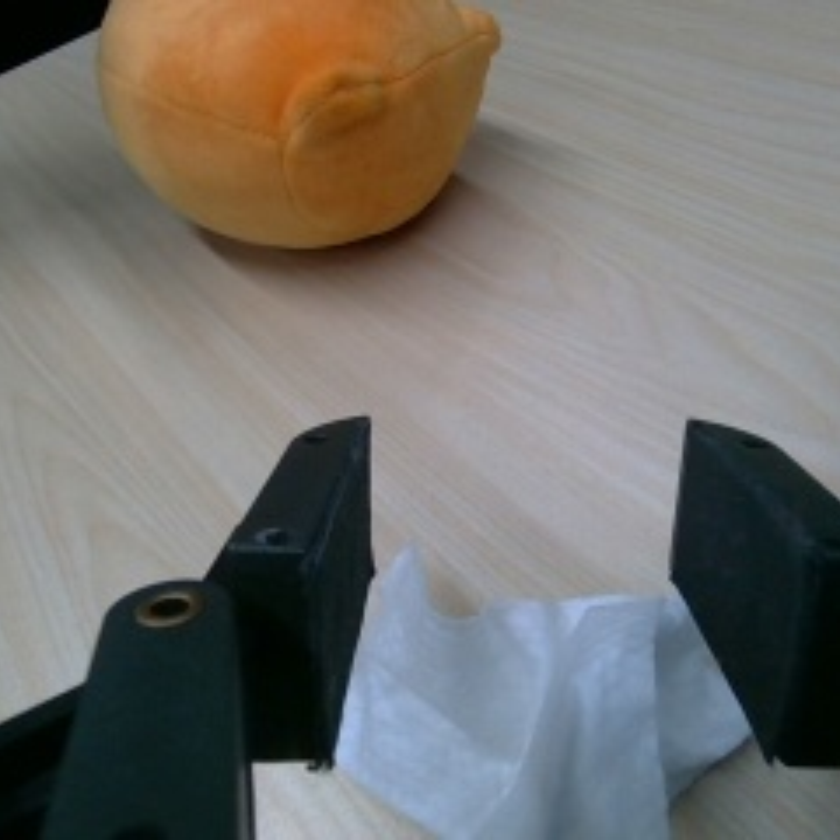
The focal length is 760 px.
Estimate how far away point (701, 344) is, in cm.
23.8
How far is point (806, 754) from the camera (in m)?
0.075
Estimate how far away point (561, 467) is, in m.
0.218
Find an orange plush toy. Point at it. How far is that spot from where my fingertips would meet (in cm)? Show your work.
Where the fingertips would meet: at (511, 464), depth ≈ 11.2 cm
Orange plush toy: at (288, 103), depth ≈ 23.4 cm
Forward = object depth − fingertip depth = 23.4 − 11.2 = 12.2 cm
Right of the fingertips ≈ -5.9 cm
Down from the fingertips ≈ -10.4 cm
Distance = √(forward² + right² + down²) = √(12.2² + (-5.9)² + (-10.4)²) = 17.1 cm
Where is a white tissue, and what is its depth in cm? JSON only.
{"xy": [540, 712], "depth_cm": 14.7}
